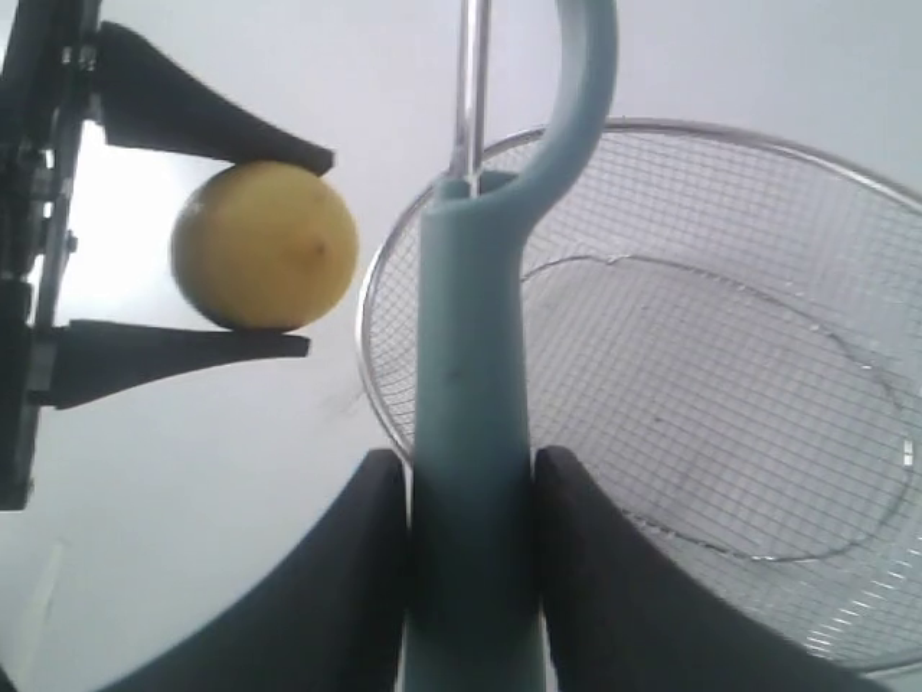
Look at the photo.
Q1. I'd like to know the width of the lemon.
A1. About 5.7 cm, judging by the image.

